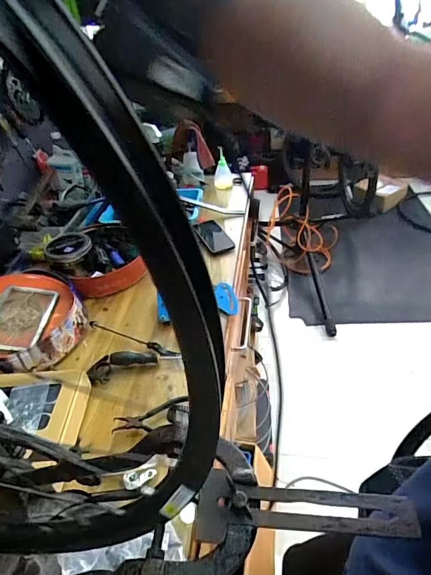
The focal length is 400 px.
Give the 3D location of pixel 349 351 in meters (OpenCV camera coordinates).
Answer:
(0.677, 0.321, 2.002)

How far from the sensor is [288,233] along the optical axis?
2595 mm

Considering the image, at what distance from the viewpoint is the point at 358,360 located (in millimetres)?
1993

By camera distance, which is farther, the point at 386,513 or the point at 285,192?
the point at 285,192

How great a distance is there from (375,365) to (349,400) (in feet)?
0.746

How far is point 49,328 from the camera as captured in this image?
82.9 cm

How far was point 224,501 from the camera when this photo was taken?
288 millimetres

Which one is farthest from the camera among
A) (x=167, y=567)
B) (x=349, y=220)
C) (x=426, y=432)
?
(x=349, y=220)

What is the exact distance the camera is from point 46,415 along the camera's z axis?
72.6 centimetres

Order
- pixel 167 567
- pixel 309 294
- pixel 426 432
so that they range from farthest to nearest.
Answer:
pixel 309 294, pixel 426 432, pixel 167 567

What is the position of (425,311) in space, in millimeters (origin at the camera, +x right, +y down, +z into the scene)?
(1124, 129, 2125)

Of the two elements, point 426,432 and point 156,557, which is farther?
point 426,432

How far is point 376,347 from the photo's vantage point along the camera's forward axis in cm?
202.8

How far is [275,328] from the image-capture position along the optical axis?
2027 millimetres

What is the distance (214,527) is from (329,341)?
181.9cm

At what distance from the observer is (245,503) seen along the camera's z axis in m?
0.280

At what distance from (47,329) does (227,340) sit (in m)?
0.401

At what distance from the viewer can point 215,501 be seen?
28.9 cm

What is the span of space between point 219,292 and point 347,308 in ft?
4.517

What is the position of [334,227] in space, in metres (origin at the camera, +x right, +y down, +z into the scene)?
(0.797, -0.403, 2.659)

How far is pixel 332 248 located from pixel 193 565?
245.4 cm

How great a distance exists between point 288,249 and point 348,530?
2.369 m

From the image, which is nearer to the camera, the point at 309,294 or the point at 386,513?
the point at 386,513
